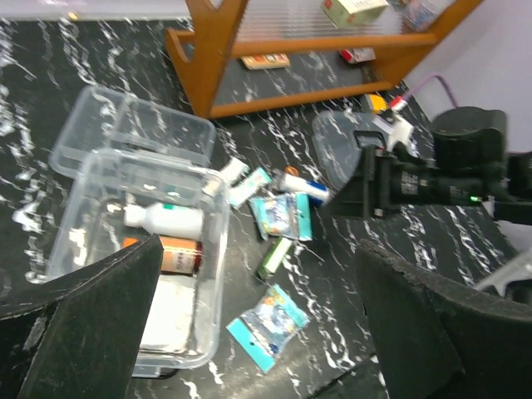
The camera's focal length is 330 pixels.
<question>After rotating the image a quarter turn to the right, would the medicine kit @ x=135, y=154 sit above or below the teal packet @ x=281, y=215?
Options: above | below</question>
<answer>above</answer>
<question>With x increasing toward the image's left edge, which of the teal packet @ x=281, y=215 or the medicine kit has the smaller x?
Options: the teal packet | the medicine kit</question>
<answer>the teal packet</answer>
